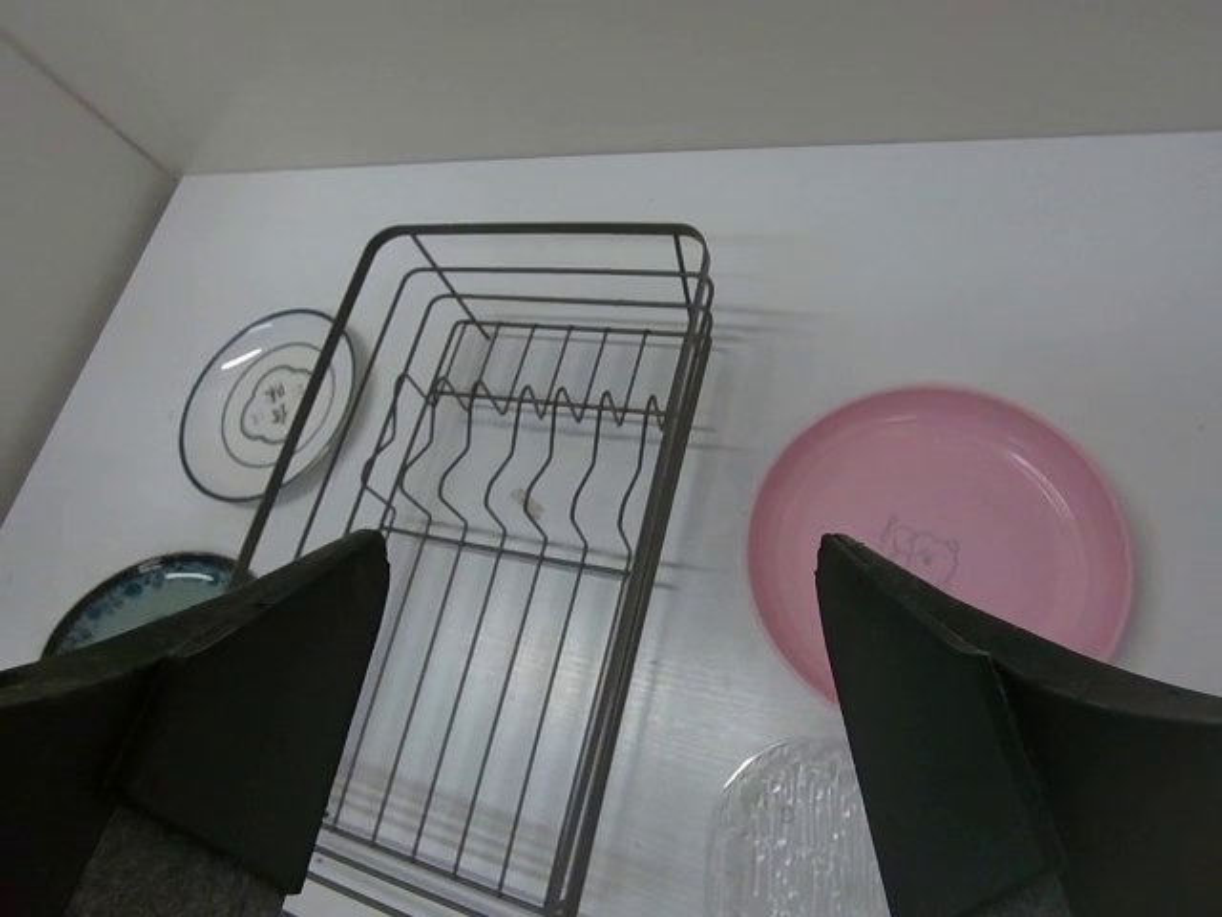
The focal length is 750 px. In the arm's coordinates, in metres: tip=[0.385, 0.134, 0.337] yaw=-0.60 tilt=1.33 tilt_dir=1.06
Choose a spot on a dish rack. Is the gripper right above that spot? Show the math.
Dish rack: pixel (510, 444)
Where the gripper would land: (805, 717)
Gap right in the image ≈ -0.194 m
Gap up in the image ≈ 0.195 m
Image right, in the arm's axes = (cos(yaw), sin(yaw)) = (cos(-0.60), sin(-0.60)) = (0.825, -0.565)
Image up, in the arm's axes = (-sin(yaw), cos(yaw)) = (0.565, 0.825)
Move = gap right × image right + gap up × image up = -0.194 × (0.825, -0.565) + 0.195 × (0.565, 0.825) = (-0.050, 0.270) m
Goal = tip + move = (0.385, 0.134) + (-0.050, 0.270) = (0.335, 0.404) m
Length of the move = √((-0.050)² + 0.270²) = 0.275 m
Lined up (within 0.02 m)? 0.275 ≥ 0.02, so no
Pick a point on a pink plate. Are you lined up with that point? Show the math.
Pink plate: pixel (948, 478)
Where the gripper would land: (805, 717)
Gap right in the image ≈ 0.096 m
Gap up in the image ≈ 0.130 m
Image right, in the arm's axes = (cos(yaw), sin(yaw)) = (cos(-0.60), sin(-0.60)) = (0.825, -0.565)
Image up, in the arm's axes = (-sin(yaw), cos(yaw)) = (0.565, 0.825)
Move = gap right × image right + gap up × image up = 0.096 × (0.825, -0.565) + 0.130 × (0.565, 0.825) = (0.153, 0.053) m
Goal = tip + move = (0.385, 0.134) + (0.153, 0.053) = (0.538, 0.187) m
Length of the move = √(0.153² + 0.053²) = 0.162 m
Lined up (within 0.02 m)? 0.162 ≥ 0.02, so no
